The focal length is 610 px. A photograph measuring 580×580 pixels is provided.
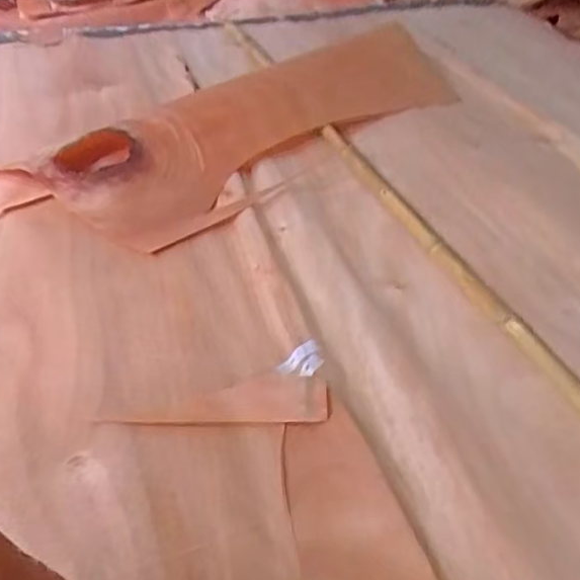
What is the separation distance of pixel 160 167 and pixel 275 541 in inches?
18.35

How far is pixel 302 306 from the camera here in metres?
0.60

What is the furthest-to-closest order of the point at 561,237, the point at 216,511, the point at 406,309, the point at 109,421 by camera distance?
the point at 561,237, the point at 406,309, the point at 109,421, the point at 216,511

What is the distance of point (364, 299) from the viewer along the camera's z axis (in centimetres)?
62.3

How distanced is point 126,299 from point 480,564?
401mm

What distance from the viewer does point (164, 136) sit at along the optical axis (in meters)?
0.79

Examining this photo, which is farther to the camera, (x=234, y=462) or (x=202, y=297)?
(x=202, y=297)

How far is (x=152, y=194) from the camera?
712 mm

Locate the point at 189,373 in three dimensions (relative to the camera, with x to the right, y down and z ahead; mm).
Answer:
(-91, 75, 551)

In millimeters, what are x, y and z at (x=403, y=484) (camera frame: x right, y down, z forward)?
(87, 149, 468)

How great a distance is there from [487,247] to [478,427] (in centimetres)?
26.1

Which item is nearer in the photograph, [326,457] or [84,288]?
[326,457]

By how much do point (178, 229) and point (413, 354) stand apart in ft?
0.98

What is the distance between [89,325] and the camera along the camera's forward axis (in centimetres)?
59.9

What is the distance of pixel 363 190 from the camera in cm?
75.8

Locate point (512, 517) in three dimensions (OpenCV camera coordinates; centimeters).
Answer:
(16.4, 16.8, 45.0)

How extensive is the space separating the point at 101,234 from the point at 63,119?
28.1cm

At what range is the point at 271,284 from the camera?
2.058 ft

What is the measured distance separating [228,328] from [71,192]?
27.7 cm

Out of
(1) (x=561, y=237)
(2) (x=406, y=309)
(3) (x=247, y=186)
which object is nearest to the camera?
(2) (x=406, y=309)

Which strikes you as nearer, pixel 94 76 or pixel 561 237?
pixel 561 237

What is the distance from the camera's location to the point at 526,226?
69.9 cm

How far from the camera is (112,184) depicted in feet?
2.39
